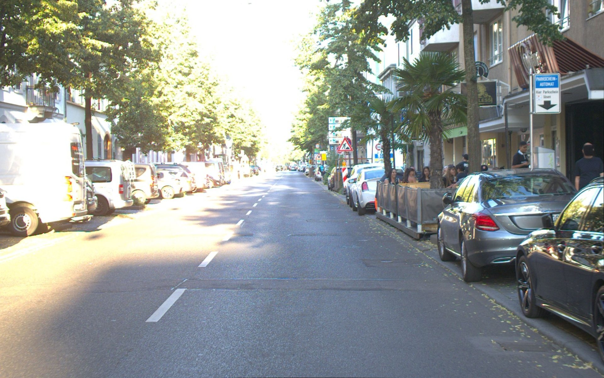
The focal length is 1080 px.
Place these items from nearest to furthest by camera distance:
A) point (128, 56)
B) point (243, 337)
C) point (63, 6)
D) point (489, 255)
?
point (243, 337)
point (489, 255)
point (63, 6)
point (128, 56)

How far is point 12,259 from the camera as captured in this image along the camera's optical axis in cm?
1944

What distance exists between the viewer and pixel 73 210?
24836 millimetres

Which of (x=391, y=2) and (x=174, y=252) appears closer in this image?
(x=174, y=252)

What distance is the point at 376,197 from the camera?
34.1 metres

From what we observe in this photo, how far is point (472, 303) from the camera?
12.8m

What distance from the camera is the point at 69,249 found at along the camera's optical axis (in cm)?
2144

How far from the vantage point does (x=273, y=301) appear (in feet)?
41.3

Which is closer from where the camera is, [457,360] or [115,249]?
[457,360]

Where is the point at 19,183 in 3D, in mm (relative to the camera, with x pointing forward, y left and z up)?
(24831, 6449, 42)

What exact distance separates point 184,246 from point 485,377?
45.8 ft

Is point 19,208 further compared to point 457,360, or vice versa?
point 19,208

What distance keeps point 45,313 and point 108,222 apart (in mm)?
19963

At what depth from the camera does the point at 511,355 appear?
9.05 meters

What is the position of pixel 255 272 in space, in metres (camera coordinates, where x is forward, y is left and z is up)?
(15.94, 0.66, -1.29)

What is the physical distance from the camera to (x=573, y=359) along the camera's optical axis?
9035mm

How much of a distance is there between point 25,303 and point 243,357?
484 cm

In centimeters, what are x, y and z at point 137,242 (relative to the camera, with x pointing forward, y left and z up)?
(2297, 346, -122)

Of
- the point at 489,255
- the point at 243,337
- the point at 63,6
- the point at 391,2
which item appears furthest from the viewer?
the point at 63,6

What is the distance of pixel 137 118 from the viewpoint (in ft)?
220

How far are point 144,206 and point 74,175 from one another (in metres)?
16.5

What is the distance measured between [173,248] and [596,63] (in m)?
10.9

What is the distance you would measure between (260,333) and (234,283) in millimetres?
4292
